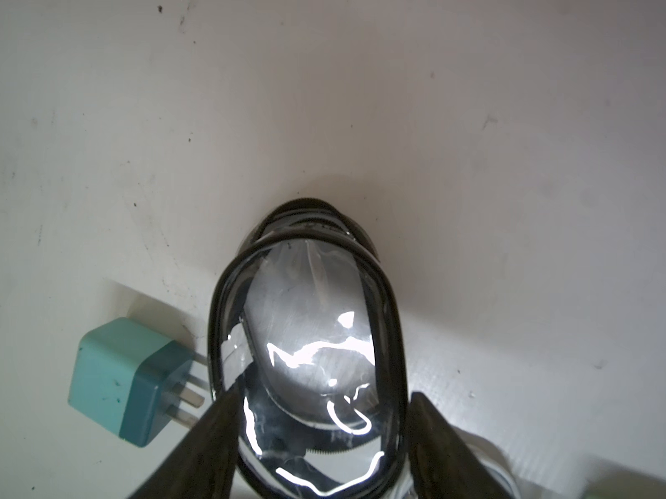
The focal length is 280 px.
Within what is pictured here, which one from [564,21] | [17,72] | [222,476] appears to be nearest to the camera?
[222,476]

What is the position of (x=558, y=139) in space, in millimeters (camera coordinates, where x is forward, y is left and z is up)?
(110, -87, 40)

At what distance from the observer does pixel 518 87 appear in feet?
0.36

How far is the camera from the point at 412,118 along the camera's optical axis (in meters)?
0.12

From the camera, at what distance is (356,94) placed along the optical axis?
0.12 meters

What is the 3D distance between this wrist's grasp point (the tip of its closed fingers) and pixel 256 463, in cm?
4.5

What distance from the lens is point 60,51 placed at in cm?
12.5

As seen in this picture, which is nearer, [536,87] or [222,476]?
[222,476]

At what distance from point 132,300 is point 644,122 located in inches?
9.20

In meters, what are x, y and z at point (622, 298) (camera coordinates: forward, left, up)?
(0.117, -0.117, -0.019)

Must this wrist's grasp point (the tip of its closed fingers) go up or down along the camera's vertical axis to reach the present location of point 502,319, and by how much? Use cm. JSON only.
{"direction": "up", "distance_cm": 2.2}

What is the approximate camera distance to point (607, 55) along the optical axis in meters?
0.10

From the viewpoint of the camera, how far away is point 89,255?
14.1 cm

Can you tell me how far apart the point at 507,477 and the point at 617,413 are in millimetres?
54

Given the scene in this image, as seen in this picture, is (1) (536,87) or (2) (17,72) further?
(2) (17,72)

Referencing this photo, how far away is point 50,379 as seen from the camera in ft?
0.52

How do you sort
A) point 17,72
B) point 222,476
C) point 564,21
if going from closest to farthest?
point 222,476
point 564,21
point 17,72

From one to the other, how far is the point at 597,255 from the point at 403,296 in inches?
3.04

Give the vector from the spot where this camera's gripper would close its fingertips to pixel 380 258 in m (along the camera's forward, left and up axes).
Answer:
(0.030, -0.025, 0.047)

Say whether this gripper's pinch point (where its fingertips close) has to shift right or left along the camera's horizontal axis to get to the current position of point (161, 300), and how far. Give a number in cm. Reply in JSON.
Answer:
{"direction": "left", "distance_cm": 8.6}

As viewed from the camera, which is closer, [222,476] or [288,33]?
[222,476]

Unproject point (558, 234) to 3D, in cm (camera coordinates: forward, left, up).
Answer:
(11.6, -9.1, 0.6)

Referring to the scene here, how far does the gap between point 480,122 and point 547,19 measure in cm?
3.8

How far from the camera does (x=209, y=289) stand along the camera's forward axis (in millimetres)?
137

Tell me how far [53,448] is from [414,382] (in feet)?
0.72

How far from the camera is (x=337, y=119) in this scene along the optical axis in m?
0.12

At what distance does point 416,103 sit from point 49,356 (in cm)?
23.1
